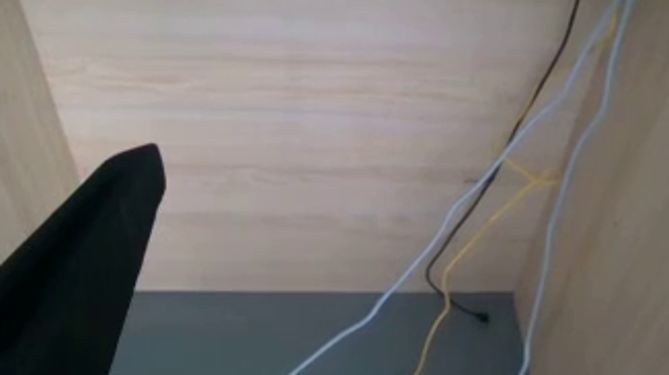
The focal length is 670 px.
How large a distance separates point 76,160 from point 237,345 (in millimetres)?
401

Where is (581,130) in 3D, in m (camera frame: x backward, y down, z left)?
(-0.933, -0.078, -0.344)

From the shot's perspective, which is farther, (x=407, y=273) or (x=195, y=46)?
(x=407, y=273)

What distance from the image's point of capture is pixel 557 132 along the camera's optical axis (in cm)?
96.2

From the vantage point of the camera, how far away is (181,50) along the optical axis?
2.927ft

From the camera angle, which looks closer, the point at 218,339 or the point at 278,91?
the point at 278,91

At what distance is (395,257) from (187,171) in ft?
1.242

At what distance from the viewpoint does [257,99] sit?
0.945m

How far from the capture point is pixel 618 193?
830mm

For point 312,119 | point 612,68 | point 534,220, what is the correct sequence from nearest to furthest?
point 612,68, point 312,119, point 534,220

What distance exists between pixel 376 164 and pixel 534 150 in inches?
9.15

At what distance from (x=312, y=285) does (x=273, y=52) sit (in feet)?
1.625

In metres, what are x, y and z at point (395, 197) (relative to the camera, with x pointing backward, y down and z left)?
(-1.079, 0.018, -0.099)

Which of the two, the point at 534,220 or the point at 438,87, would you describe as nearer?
the point at 438,87

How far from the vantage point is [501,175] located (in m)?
1.034

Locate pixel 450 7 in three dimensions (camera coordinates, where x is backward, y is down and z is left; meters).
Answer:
(-0.840, -0.220, -0.145)

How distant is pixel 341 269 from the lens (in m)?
1.205

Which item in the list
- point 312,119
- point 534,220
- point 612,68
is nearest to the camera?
point 612,68

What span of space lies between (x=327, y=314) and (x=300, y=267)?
0.097m

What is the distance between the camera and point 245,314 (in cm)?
121.8

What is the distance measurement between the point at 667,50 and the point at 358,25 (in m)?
0.361

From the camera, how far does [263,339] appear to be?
1188mm

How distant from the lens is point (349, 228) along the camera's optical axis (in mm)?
1128
